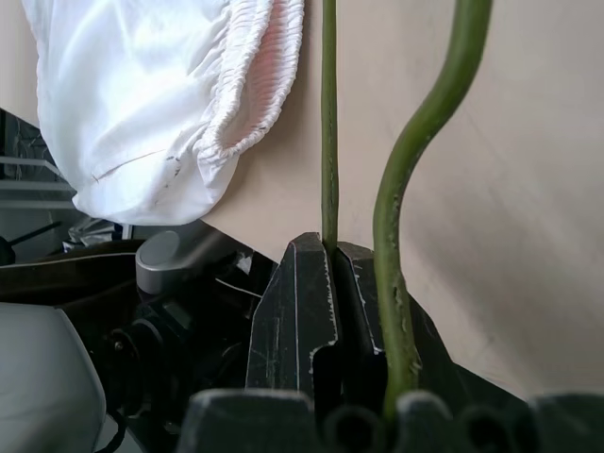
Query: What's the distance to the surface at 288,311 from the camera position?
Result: Around 6.2 cm.
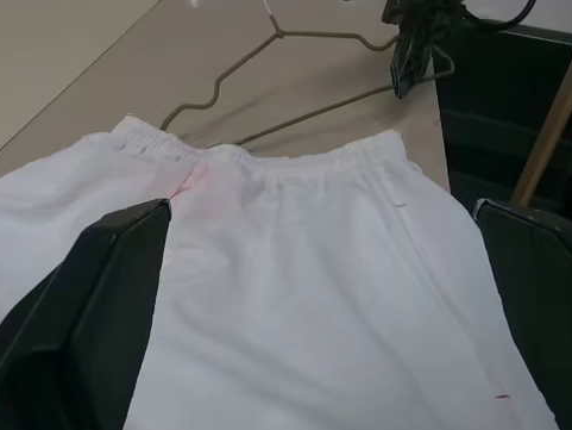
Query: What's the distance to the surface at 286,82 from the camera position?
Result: Around 51.0 cm.
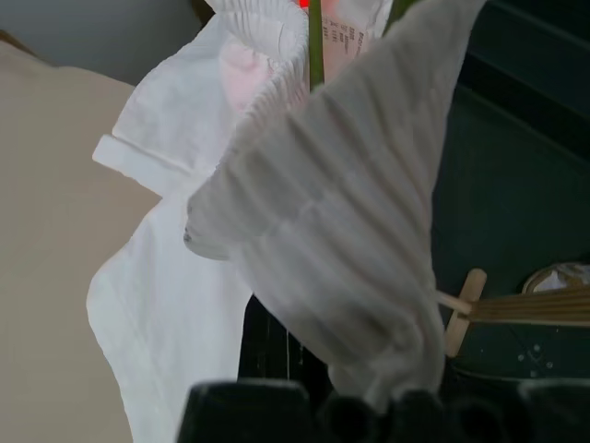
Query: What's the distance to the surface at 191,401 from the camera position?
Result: Around 5.4 cm.
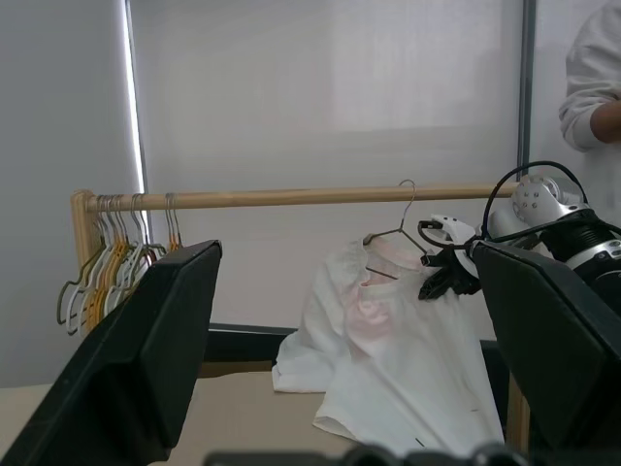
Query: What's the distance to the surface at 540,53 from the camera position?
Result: Around 90.9 cm.
